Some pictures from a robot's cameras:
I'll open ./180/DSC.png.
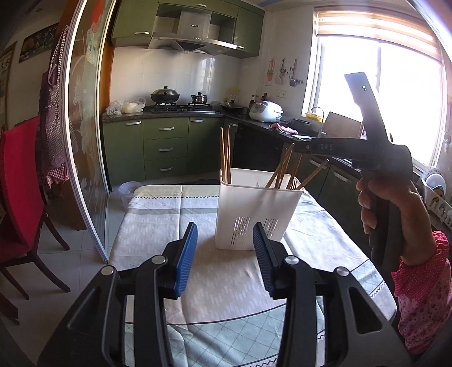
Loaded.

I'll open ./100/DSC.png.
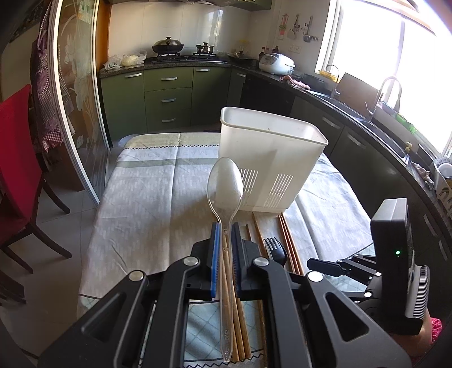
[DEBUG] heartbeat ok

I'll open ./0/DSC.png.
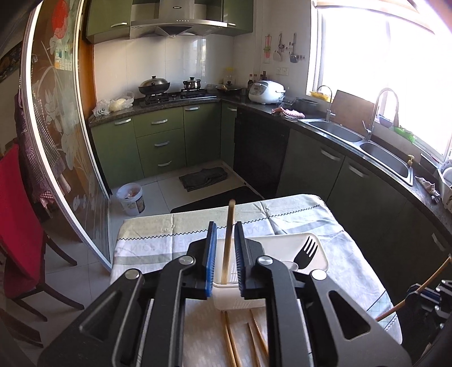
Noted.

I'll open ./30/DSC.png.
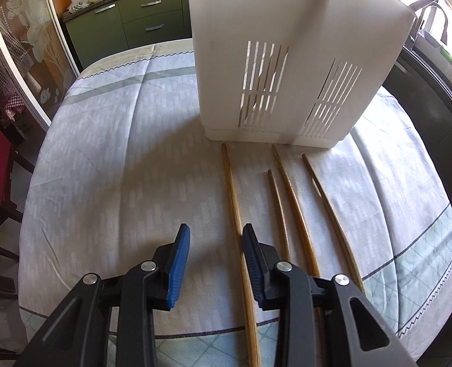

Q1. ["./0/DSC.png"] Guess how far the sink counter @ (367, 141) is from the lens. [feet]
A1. Roughly 2.8 feet.

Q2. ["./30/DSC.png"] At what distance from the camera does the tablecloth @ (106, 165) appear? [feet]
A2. Roughly 0.5 feet.

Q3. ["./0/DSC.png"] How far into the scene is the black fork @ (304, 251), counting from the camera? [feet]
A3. Roughly 0.7 feet.

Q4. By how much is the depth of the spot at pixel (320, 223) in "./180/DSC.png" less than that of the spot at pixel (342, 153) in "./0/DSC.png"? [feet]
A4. 0.9 feet.

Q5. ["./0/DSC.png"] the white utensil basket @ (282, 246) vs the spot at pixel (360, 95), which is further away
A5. The spot at pixel (360, 95).

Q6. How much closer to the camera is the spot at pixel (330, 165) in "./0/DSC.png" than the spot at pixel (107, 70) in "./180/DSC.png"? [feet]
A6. 1.5 feet.

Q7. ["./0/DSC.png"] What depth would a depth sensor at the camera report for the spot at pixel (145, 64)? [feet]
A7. Roughly 4.7 feet.

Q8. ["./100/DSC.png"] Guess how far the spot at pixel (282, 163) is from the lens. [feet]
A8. Roughly 0.7 feet.

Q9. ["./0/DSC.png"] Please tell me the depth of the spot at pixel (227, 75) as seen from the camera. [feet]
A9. Roughly 6.5 feet.

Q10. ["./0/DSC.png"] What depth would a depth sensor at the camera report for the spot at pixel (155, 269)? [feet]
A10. Roughly 1.0 feet.

